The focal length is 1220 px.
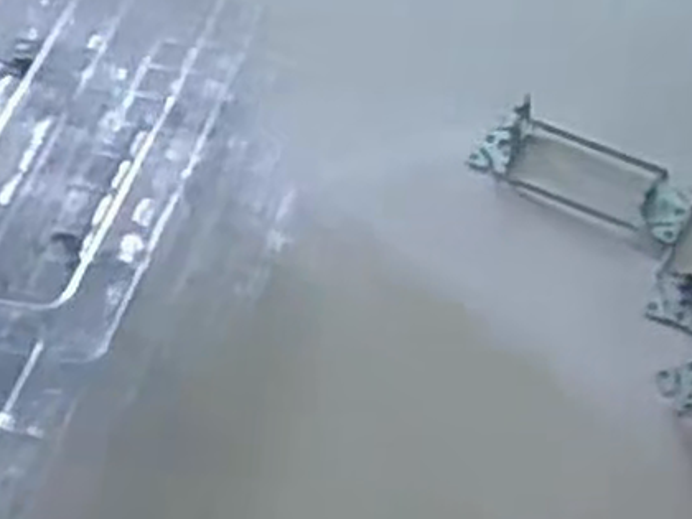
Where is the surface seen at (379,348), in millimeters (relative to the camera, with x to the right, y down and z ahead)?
(14, 36, 492)

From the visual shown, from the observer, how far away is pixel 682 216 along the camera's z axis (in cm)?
52.5

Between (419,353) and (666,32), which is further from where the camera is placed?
(666,32)

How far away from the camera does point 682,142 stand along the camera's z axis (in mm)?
549

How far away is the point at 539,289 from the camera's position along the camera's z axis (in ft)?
1.695

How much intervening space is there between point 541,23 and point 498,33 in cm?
2.2

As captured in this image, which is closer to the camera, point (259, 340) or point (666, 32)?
point (259, 340)

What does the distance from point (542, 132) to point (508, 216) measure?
48 millimetres

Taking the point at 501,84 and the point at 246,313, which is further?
the point at 501,84

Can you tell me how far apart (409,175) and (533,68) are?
0.282 ft

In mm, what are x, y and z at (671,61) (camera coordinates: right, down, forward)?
(156, -96, 577)

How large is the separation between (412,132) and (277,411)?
0.155 metres

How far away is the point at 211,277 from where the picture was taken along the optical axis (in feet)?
1.559

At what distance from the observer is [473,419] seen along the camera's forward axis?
492 mm

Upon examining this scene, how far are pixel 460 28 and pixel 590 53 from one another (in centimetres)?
6.5

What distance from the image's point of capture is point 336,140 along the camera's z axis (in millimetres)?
564

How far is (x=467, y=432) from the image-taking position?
0.492 m

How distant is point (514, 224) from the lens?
1.775 ft

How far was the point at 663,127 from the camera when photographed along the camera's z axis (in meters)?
0.555

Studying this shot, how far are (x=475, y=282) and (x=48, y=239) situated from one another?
18.0 centimetres

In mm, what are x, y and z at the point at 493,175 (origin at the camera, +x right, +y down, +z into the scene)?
(68, -39, 558)
